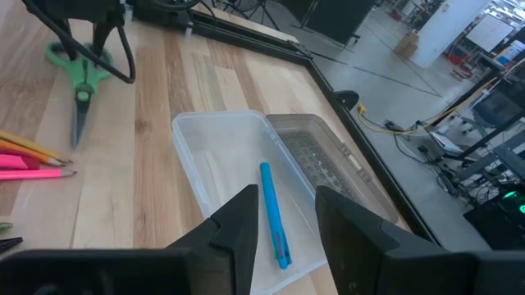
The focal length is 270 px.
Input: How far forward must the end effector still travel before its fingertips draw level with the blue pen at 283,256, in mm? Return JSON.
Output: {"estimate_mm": 117}
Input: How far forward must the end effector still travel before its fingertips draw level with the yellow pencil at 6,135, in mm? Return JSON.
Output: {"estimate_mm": 122}
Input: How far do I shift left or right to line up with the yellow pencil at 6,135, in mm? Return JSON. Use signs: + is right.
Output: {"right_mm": -234}
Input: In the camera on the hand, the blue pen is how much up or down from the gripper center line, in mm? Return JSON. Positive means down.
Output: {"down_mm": 139}
